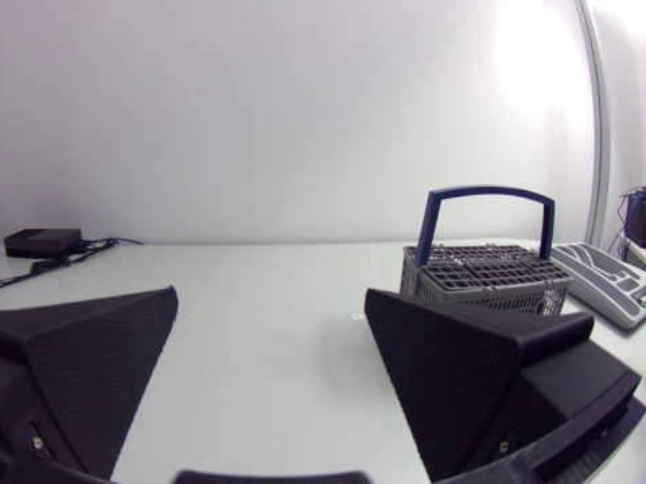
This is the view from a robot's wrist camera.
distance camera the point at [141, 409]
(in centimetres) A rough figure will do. 24 centimetres
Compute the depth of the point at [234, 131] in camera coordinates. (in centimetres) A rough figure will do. 70 centimetres
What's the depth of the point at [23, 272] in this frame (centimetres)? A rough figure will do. 45 centimetres
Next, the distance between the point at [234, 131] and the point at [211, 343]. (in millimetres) 537 millimetres
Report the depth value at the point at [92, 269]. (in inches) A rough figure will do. 21 inches
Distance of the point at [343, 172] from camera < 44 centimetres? no
